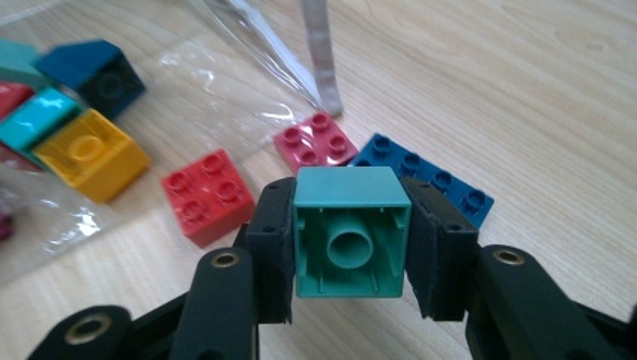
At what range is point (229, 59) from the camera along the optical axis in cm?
20.5

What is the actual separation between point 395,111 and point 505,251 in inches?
4.93

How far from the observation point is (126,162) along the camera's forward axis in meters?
0.155

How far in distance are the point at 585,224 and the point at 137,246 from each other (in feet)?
0.673

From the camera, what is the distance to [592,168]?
16.1cm

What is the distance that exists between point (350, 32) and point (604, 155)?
15.8 cm

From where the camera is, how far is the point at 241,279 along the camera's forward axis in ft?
0.202

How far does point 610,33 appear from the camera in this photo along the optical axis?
0.677 feet

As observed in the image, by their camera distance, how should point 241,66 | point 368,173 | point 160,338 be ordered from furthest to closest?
point 241,66, point 368,173, point 160,338

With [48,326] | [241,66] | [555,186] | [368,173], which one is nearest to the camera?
[368,173]

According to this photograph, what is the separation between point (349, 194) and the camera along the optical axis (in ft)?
0.287

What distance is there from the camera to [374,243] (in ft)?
0.305

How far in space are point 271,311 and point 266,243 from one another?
0.053ft

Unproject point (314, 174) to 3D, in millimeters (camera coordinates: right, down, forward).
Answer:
(-1, -2, 101)

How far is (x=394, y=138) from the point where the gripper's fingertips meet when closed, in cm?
7.5

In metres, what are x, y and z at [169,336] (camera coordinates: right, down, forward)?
(-0.028, 0.030, 0.062)

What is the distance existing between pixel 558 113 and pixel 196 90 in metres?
0.206

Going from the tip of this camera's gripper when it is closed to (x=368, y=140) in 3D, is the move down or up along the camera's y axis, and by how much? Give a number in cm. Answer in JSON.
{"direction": "up", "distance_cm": 2.6}

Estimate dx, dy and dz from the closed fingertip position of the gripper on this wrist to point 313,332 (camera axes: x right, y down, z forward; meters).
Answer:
(-0.011, 0.054, 0.018)

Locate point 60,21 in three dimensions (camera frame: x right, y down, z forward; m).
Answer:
(-0.181, -0.112, 0.229)

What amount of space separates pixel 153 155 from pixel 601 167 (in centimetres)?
22.9

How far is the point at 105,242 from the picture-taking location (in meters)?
0.151

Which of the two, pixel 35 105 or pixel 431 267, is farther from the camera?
pixel 35 105

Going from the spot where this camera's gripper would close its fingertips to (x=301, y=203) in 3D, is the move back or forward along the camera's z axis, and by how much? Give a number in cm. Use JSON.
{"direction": "back", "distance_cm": 3.0}

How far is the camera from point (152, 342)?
6.0 cm

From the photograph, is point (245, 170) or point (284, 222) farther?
point (245, 170)

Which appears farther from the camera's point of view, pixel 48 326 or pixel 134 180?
pixel 134 180
